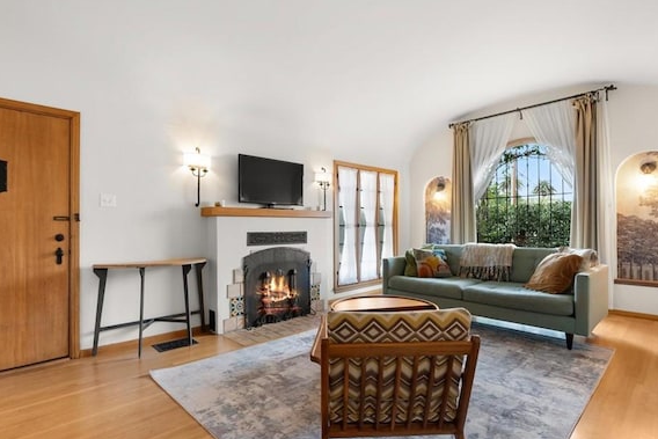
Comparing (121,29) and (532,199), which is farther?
(532,199)

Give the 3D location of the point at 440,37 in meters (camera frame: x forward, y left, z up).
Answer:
(3.31, -1.06, 1.71)

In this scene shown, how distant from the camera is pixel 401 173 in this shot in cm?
603

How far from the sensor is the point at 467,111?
5.40m

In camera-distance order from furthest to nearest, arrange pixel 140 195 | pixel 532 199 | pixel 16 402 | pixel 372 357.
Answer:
pixel 532 199, pixel 140 195, pixel 16 402, pixel 372 357

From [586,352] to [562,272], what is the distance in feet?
2.26

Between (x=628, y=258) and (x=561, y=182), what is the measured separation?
4.03 feet

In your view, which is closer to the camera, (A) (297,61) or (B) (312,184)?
(A) (297,61)

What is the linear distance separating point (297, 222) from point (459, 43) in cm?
256

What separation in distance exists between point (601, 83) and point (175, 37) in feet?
15.9

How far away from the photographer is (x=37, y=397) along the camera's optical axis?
7.28 ft

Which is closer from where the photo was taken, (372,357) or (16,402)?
(372,357)

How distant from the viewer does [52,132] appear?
281cm

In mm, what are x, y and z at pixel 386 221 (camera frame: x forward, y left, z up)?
(5868, -972, -44)

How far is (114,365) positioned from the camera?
2.72 m

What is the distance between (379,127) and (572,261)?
306 centimetres

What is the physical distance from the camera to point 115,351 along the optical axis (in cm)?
302

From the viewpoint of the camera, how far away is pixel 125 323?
310cm

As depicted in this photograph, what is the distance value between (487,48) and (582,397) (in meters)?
3.17

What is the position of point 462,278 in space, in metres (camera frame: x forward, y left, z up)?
(4.12, -1.60, -0.71)

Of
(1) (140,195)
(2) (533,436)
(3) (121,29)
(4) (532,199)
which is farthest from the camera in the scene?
(4) (532,199)

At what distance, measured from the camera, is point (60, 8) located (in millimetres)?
2522

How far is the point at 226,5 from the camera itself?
2.67m
